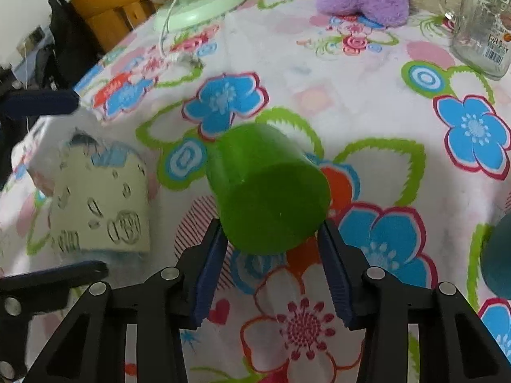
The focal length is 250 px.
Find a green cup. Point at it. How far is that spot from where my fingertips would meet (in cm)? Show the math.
Where the fingertips would meet: at (274, 231), depth ≈ 12.9 cm
Green cup: at (272, 197), depth ≈ 10.0 cm
Ahead = object depth − fingertip depth = 10.0 − 12.9 = -2.9 cm
Right of the fingertips ≈ -0.1 cm
Down from the fingertips ≈ -2.2 cm
Distance = √(ahead² + right² + down²) = √((-2.9)² + (-0.1)² + (-2.2)²) = 3.6 cm
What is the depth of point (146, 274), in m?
0.14
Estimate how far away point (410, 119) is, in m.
0.17
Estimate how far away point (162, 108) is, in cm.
22.0
